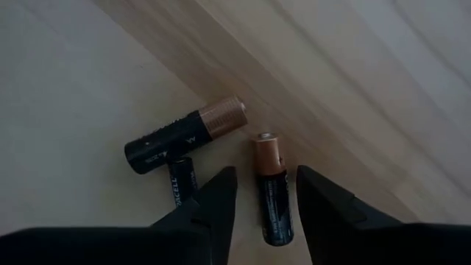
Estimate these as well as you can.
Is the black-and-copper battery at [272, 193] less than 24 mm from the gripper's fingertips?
Yes
